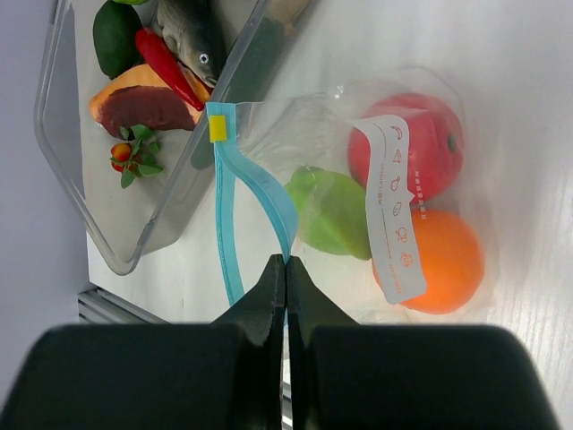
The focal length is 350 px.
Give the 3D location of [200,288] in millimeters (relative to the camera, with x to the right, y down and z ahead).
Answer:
(-121, 94, 475)

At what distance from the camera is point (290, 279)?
0.114m

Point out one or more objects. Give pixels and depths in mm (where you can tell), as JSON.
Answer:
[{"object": "tub", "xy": [98, 202], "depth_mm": 598}, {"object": "zipper", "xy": [228, 206]}, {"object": "white label", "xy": [389, 206]}, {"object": "zip-top bag", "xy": [313, 125], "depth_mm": 336}]

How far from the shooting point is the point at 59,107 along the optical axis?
53.7cm

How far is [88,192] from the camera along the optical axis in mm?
619

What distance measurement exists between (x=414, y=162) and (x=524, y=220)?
0.313ft

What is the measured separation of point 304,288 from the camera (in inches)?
4.13

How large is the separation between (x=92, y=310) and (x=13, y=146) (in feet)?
1.066

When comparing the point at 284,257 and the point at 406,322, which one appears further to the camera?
the point at 406,322

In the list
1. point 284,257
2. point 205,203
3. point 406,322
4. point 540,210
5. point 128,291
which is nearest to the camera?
point 284,257

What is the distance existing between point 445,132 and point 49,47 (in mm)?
493

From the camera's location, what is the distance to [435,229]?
242mm

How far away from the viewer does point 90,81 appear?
1.822 feet

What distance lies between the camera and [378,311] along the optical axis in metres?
0.325

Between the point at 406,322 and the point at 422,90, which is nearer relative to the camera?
the point at 422,90

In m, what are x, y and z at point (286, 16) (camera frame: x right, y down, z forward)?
(-0.004, -0.185, 0.318)

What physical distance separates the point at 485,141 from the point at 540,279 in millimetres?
107

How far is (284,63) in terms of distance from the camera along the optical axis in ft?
1.153
